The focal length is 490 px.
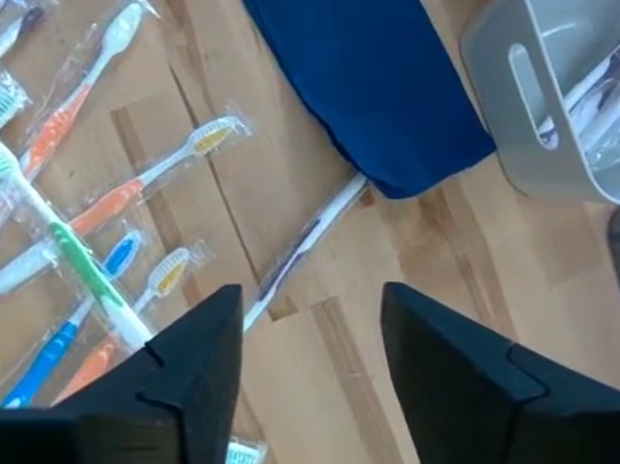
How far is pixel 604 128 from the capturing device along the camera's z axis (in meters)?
0.306

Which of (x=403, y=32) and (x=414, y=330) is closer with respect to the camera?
(x=414, y=330)

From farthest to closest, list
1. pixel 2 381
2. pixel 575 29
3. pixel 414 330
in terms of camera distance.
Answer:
pixel 575 29 > pixel 2 381 > pixel 414 330

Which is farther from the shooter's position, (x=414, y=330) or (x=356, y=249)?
(x=356, y=249)

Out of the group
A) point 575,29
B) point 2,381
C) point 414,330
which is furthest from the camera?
point 575,29

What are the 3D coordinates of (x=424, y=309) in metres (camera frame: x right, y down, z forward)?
(0.021, 0.014, 0.092)

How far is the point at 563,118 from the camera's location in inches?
9.62

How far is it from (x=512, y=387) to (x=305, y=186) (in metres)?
0.245

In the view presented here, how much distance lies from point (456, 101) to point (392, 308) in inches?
9.71

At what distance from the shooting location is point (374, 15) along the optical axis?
0.306 meters

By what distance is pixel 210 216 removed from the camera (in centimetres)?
29.4

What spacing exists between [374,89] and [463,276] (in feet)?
0.430

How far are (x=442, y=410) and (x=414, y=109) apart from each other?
0.840ft

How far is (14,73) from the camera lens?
27.4 centimetres

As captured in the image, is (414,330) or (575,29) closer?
(414,330)

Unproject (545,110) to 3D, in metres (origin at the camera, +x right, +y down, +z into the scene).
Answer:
(0.128, -0.066, 0.275)

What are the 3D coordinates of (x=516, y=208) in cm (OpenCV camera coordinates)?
(13.3, -1.5, 32.7)

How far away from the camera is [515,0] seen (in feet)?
0.812

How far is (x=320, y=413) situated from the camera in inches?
12.13

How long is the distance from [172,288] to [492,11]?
0.239m

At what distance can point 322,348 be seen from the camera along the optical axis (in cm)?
30.8

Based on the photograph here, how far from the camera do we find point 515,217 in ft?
1.072
